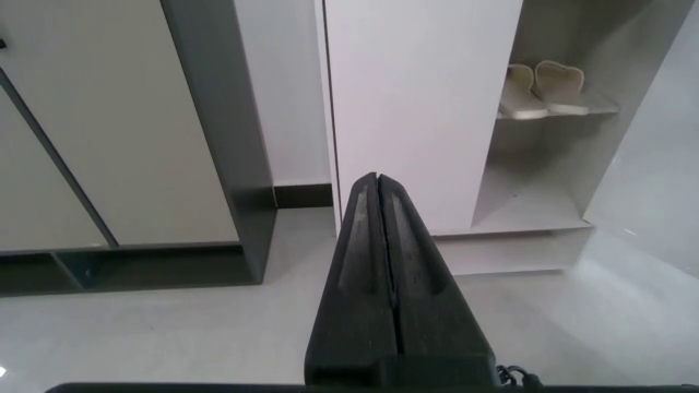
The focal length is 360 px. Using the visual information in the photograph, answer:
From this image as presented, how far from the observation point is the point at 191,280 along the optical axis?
880 mm

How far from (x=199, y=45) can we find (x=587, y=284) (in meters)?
0.956

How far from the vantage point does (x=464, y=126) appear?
622 mm

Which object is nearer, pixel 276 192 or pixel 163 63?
pixel 163 63

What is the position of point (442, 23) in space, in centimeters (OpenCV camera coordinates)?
(13.7, -25.6, 51.7)

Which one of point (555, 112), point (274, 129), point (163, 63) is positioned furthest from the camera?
point (274, 129)

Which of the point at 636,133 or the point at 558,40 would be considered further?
the point at 558,40

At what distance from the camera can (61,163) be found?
2.131 ft

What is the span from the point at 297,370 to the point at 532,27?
87.9 centimetres

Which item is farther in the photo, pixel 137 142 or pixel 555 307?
pixel 555 307

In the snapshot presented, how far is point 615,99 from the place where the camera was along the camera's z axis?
2.189 ft

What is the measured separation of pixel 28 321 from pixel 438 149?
1005mm

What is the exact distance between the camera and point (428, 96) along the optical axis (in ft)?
1.923

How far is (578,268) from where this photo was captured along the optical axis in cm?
87.5

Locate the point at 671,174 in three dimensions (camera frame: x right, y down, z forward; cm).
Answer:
(55.5, -4.8, 61.6)

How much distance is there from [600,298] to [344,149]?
26.98 inches

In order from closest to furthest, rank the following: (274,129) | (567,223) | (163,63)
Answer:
1. (163,63)
2. (567,223)
3. (274,129)

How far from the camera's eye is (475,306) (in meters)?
0.818

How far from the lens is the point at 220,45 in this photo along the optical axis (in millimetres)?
671

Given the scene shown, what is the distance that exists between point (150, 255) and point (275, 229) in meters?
0.323

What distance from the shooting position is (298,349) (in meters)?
0.767

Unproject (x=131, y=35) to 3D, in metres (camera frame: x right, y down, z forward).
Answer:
(-0.307, -0.238, 0.514)

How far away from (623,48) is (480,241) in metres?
0.485
